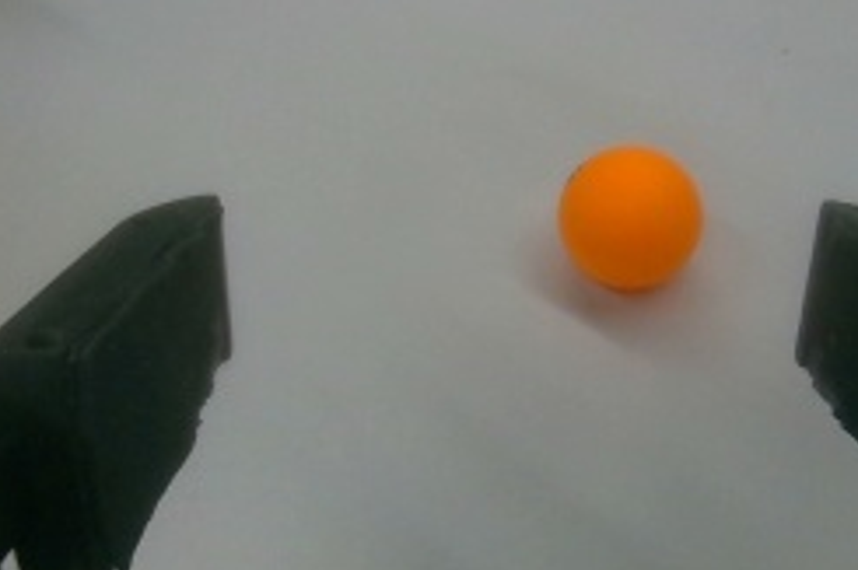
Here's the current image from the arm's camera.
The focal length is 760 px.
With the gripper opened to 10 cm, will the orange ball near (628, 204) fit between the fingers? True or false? true
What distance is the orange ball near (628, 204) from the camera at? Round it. about 21 cm
